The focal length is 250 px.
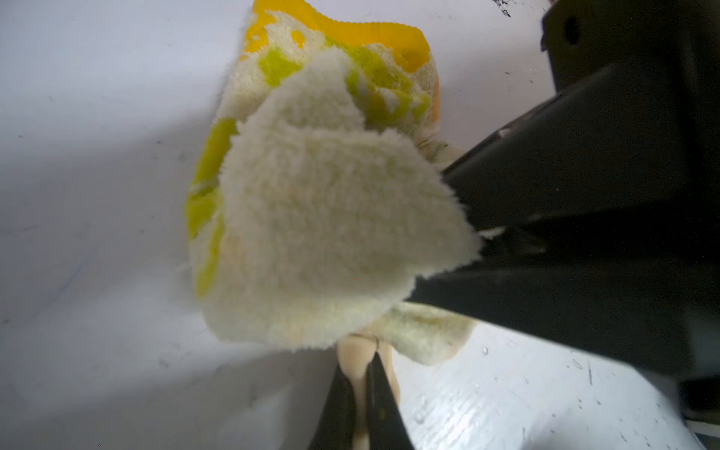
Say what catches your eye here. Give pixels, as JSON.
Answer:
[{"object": "fluffy yellow-and-cream cloth", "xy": [327, 217]}]

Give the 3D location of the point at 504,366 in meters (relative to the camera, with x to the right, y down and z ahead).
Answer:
(0.070, 0.066, 0.121)

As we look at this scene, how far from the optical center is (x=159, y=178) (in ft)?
0.336

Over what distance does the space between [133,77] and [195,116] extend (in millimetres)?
31

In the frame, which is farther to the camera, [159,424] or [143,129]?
[143,129]

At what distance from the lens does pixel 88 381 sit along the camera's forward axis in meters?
0.076

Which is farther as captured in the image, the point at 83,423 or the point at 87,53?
the point at 87,53

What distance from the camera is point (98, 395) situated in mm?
75

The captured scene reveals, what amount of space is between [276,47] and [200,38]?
5.1 cm

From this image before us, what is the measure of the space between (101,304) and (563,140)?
0.438 ft

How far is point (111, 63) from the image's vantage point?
114mm

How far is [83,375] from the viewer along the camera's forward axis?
76 mm

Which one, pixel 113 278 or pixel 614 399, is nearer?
pixel 113 278

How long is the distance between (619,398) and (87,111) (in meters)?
0.284

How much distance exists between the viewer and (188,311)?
0.090 meters

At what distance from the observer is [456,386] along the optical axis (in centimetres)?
11.2

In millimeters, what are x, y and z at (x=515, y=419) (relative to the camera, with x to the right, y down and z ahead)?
(71, 84, 114)

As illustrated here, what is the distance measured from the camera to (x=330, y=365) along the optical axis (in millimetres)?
100
